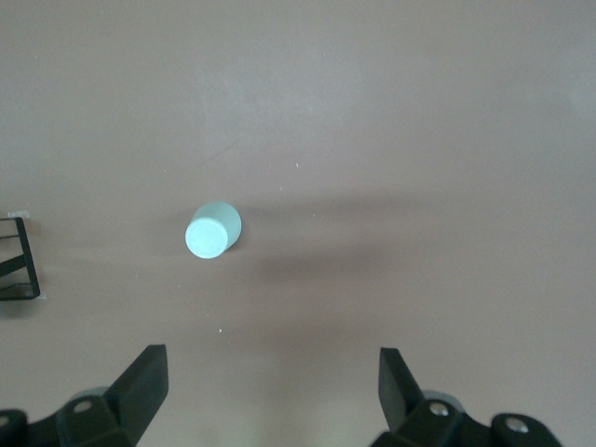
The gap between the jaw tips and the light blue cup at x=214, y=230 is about 329 mm.
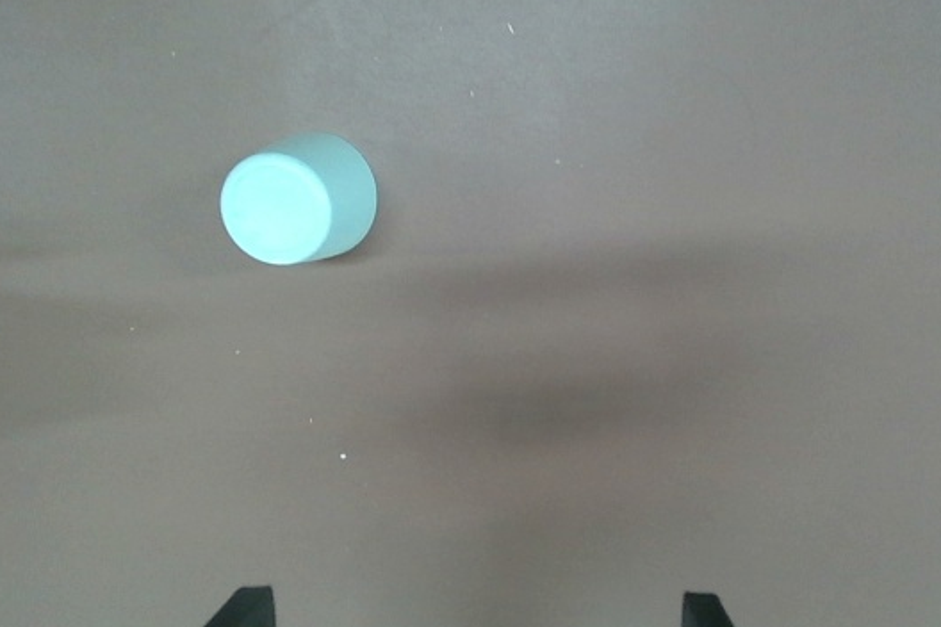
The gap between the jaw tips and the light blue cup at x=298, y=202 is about 251 mm.
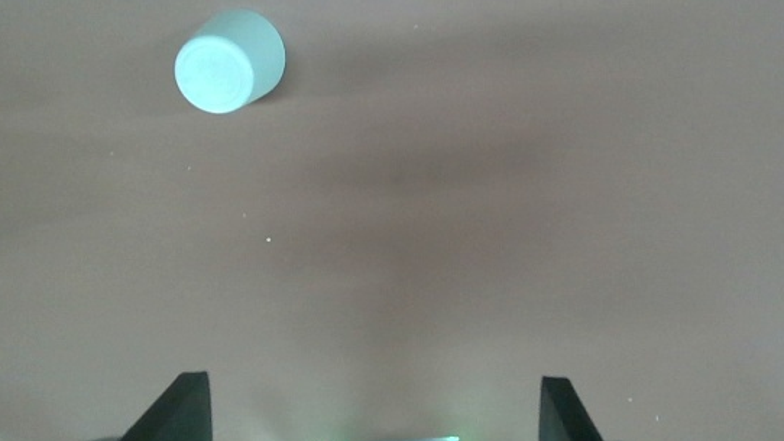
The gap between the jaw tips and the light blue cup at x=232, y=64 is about 298 mm.
